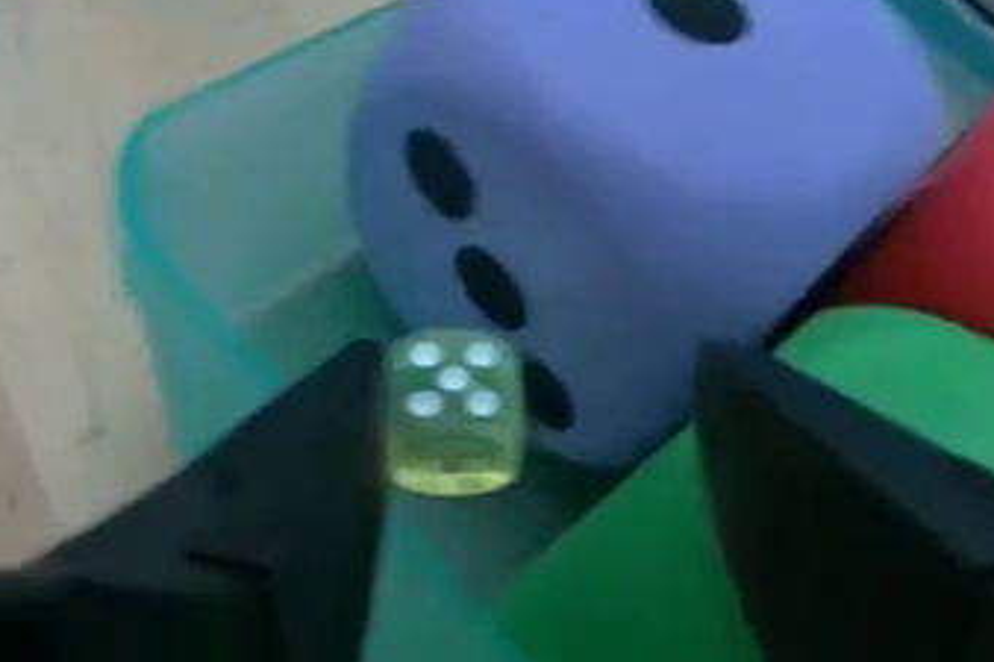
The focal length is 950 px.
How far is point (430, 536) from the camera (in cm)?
17.8
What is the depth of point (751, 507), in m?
0.09
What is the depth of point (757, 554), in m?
0.09
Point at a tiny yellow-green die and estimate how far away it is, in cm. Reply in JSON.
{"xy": [451, 410], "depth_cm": 10.1}
